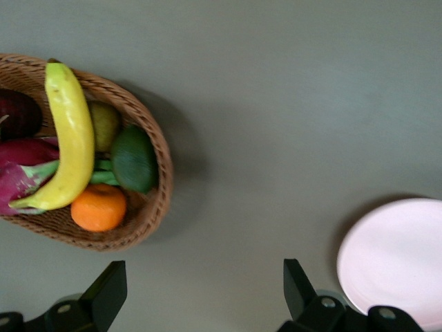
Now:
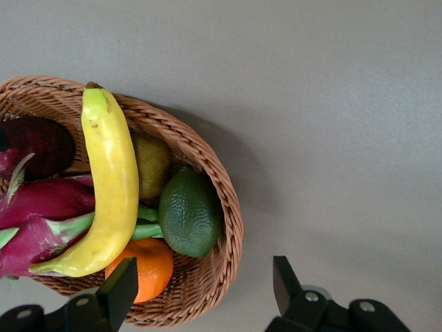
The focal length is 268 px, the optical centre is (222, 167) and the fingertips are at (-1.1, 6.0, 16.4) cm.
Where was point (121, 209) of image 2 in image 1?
[80, 154]
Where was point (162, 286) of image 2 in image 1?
[117, 219]
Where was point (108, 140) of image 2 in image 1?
[67, 101]
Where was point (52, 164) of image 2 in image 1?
[23, 127]
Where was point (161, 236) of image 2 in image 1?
[114, 181]
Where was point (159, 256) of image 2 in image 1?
[113, 196]
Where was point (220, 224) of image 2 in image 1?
[157, 166]
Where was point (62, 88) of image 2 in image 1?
[28, 64]
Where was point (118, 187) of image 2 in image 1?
[76, 138]
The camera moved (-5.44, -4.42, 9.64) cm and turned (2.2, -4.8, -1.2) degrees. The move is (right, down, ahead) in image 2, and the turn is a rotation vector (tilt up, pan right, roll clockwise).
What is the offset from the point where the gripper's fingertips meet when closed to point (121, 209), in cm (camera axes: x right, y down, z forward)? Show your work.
Same point in image 1: (80, 154)
Lens distortion: small
Without the rotation = (80, 154) rotated by (-2.2, 4.8, 1.2) degrees = (108, 162)
Disparity in y = 162 - 209 = -47 px
Pixels from centre = 162 - 167 = -5 px
Depth = (focal length * move down - pixels from centre * move ahead) / disparity = (268 * (-4.42) - (-5) * 9.64) / (-47) = (-1184.56 - (-48.2)) / (-47) = -1136.36 / (-47) = 24.2 cm
Right of the camera = (x - centre x) * depth / focal length = (121 - 222) * 24.2 / 268 = -9.1 cm
Down from the camera = (y - centre y) * depth / focal length = (209 - 167) * 24.2 / 268 = 3.8 cm
Offset = (right, down, depth) - fingertips = (-9.1, 3.8, 24.2) - (-1.1, 6.0, 16.4) = (-8.0, -2.2, 7.8) cm
Would closing now pinch that exact spot? no
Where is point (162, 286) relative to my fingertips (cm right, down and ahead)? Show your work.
Same point in image 1: (117, 219)
Lens distortion: small
Without the rotation = (117, 219) rotated by (-2.2, 4.8, 1.2) degrees = (140, 226)
Disparity in y = 226 - 286 = -60 px
Pixels from centre = 226 - 167 = 59 px
Depth = (focal length * move down - pixels from centre * move ahead) / disparity = (268 * (-4.42) - 59 * 9.64) / (-60) = (-1184.56 - 568.76) / (-60) = -1753.32 / (-60) = 29.2 cm
Right of the camera = (x - centre x) * depth / focal length = (162 - 222) * 29.2 / 268 = -6.5 cm
Down from the camera = (y - centre y) * depth / focal length = (286 - 167) * 29.2 / 268 = 13.0 cm
Offset = (right, down, depth) - fingertips = (-6.5, 13.0, 29.2) - (-1.1, 6.0, 16.4) = (-5.4, 7.0, 12.8) cm
Would closing now pinch that exact spot? no
